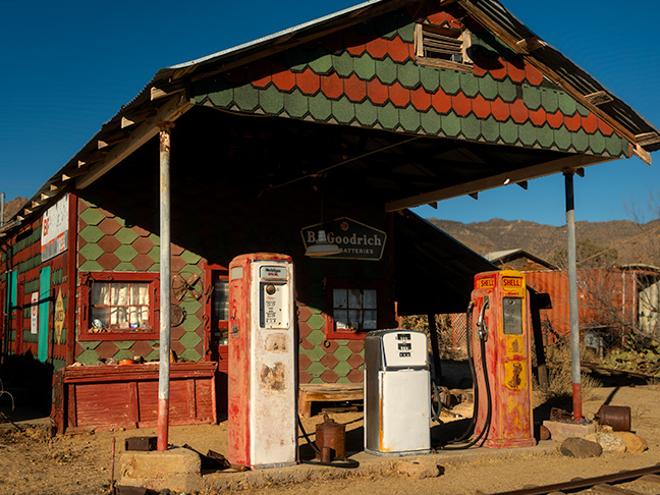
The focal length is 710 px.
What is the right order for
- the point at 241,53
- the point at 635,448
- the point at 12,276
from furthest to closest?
the point at 12,276 > the point at 635,448 > the point at 241,53

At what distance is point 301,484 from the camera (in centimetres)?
734

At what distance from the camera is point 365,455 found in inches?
325

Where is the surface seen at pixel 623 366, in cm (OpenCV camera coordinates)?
(818, 330, 2021)

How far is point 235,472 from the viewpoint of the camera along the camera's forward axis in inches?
283

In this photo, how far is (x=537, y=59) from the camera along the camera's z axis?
9.59 m

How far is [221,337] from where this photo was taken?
12.1m

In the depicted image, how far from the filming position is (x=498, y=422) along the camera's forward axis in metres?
9.15

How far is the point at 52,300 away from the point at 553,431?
27.2 feet

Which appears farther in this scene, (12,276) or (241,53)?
(12,276)

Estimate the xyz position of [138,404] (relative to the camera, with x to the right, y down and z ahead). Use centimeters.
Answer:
(-285, 233, 1057)

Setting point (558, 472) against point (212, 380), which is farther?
point (212, 380)

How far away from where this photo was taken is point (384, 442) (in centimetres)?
819

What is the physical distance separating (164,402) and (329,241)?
6119mm

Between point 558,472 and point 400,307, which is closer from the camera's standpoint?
point 558,472

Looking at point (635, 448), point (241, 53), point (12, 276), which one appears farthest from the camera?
point (12, 276)

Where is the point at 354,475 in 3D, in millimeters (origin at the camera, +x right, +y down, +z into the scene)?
(268, 2458, 7787)

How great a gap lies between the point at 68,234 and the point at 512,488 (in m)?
7.42

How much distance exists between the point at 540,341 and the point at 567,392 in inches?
127

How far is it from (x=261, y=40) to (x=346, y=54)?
1336 millimetres

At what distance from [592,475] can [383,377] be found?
254 cm

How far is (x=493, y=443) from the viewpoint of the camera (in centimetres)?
913

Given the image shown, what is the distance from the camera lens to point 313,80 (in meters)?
7.85
